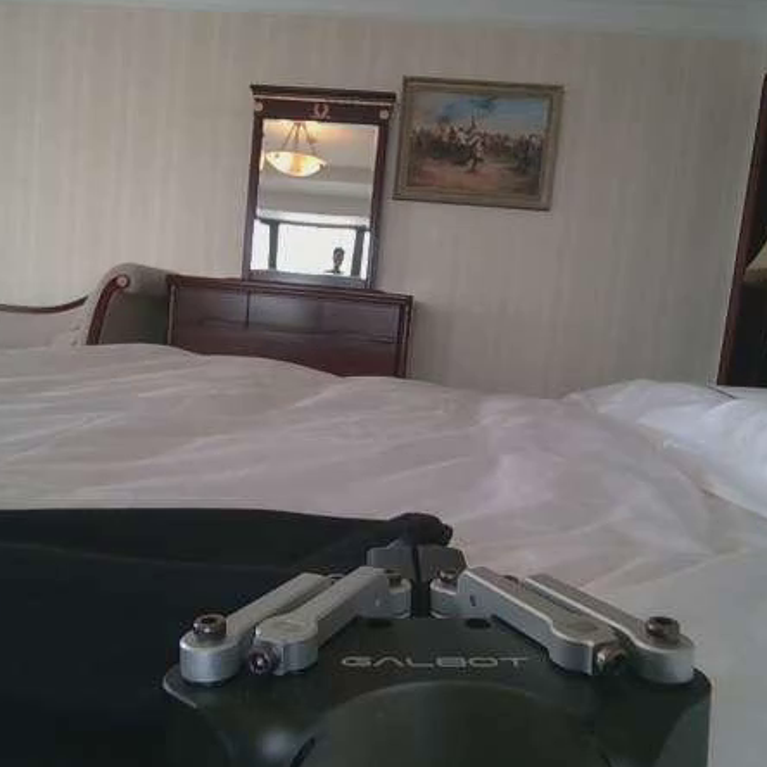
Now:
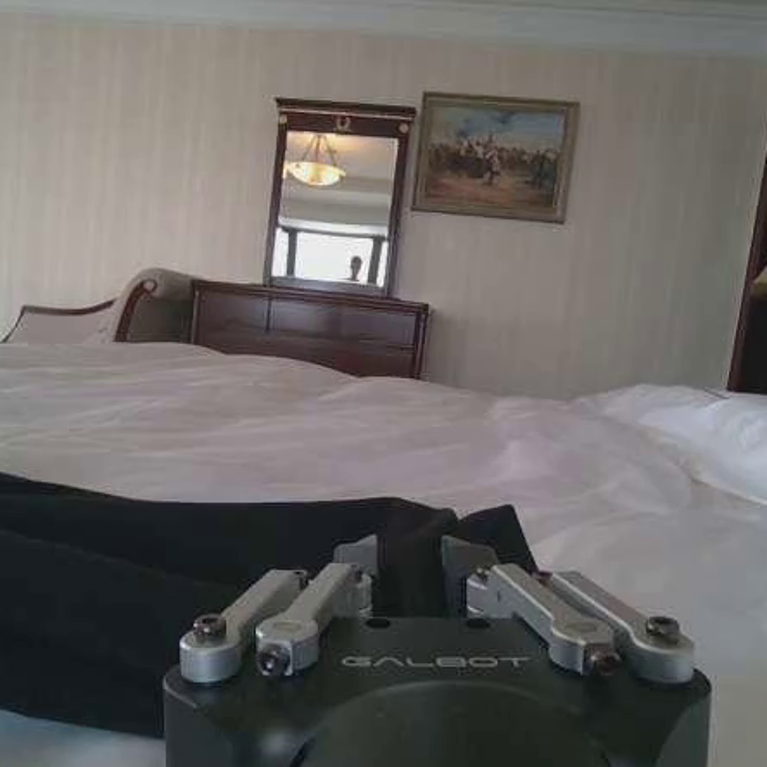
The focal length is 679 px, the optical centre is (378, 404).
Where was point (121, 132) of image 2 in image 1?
[92, 122]
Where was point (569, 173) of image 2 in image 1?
[554, 159]
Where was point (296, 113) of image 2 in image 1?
[272, 100]
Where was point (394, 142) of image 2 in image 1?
[374, 129]
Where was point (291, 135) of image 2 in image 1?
[267, 123]
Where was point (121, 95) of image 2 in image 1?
[91, 84]
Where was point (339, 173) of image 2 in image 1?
[319, 163]
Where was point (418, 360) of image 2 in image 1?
[403, 354]
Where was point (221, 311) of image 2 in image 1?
[198, 307]
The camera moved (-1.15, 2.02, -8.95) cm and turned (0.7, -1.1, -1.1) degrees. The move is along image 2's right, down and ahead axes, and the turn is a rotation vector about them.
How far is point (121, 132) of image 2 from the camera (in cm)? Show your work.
Same point in image 1: (92, 122)
Lens distortion: small
Corrected for the turn = (92, 122) rotated by (-0.7, 1.1, 1.1) degrees = (114, 129)
Shift in x = 114 - 121 = -7 px, too small to triangulate
Depth ≈ 376.3 cm
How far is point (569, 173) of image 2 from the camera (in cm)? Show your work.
Same point in image 1: (554, 159)
Lens distortion: small
Corrected for the turn = (554, 159) rotated by (-0.7, 1.1, 1.1) degrees = (572, 171)
Shift in x = 572 - 569 = 3 px, too small to triangulate
Depth ≈ 349.3 cm
